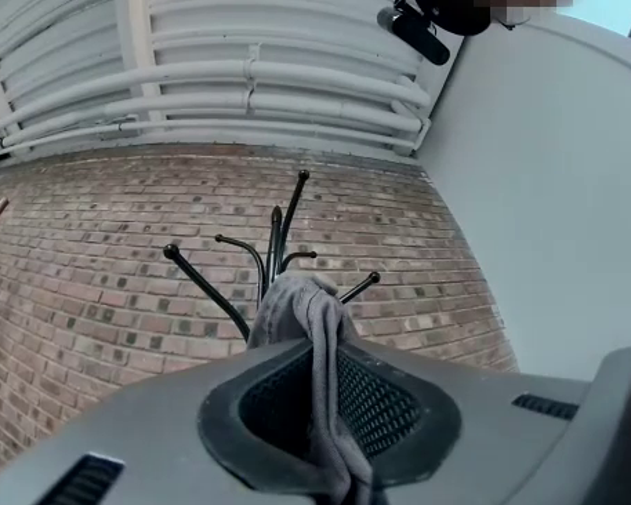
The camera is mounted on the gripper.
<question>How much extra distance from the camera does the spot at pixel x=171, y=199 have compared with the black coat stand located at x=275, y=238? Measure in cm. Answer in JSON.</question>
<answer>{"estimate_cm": 36.6}</answer>
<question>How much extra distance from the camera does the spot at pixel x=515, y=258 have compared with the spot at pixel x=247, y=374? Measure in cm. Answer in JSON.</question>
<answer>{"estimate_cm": 62.5}</answer>
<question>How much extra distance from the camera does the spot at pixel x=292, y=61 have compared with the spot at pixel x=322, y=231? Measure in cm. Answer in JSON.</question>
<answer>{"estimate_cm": 18.2}</answer>
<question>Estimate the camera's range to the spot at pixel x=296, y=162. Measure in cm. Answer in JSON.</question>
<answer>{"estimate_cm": 109.4}</answer>
